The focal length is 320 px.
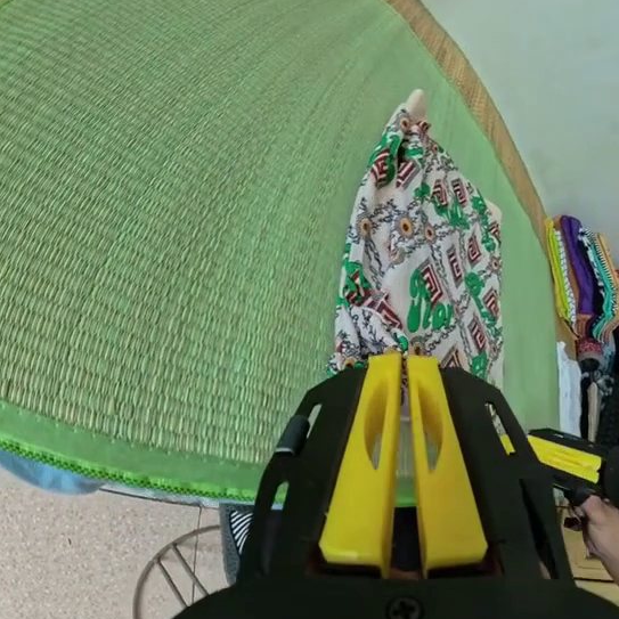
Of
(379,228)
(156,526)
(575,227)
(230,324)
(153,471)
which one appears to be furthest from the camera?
(575,227)

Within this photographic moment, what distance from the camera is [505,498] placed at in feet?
0.18

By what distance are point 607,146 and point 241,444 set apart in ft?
4.13

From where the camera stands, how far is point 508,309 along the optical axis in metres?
0.49

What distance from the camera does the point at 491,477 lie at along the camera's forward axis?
0.06 metres

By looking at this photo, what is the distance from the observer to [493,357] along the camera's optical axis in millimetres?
387

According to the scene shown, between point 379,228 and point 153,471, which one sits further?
point 379,228

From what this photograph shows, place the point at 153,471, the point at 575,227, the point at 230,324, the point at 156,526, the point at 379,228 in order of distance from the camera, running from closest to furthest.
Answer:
the point at 153,471
the point at 230,324
the point at 379,228
the point at 156,526
the point at 575,227

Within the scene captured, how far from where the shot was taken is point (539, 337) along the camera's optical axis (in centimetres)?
62.0

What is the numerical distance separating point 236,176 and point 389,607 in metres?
0.25

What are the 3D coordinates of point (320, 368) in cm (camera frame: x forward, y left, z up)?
(23.0, -0.7, -4.2)

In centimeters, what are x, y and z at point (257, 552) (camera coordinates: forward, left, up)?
(6.0, 1.5, -5.3)

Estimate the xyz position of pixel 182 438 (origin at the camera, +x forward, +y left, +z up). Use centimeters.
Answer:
(16.0, 7.1, -6.4)

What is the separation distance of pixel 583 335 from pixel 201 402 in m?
1.36

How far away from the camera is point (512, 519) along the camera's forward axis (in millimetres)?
50

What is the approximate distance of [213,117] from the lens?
0.22 m

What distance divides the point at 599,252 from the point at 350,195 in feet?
3.53

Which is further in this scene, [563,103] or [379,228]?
[563,103]

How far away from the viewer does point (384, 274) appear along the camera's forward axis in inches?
10.84

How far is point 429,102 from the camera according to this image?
1.517 ft

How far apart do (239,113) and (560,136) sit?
105.3 cm

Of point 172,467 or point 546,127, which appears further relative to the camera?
point 546,127

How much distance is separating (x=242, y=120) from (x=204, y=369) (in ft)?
0.63
